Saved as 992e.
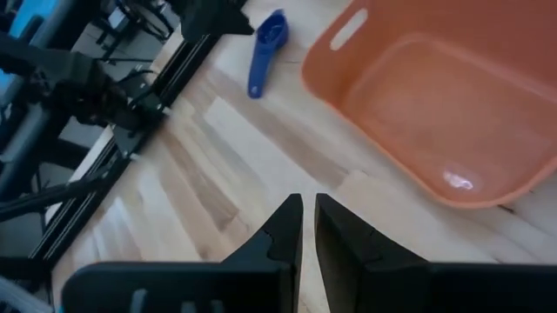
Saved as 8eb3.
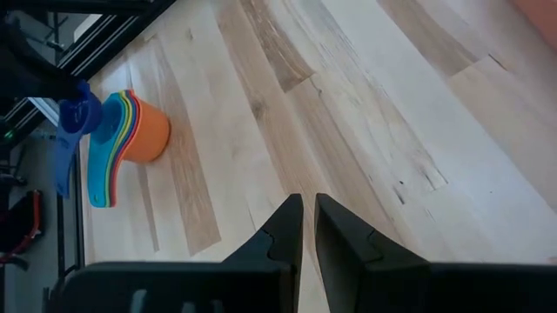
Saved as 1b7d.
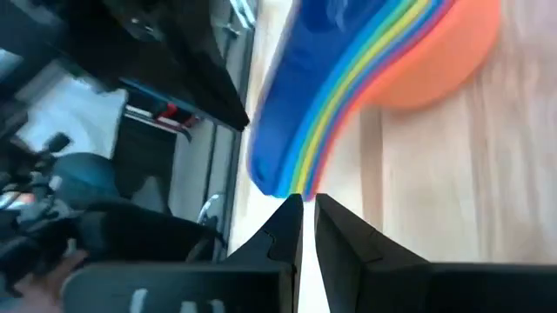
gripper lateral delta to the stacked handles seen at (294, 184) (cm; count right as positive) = -0.5
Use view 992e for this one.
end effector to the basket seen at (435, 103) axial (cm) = 17.5
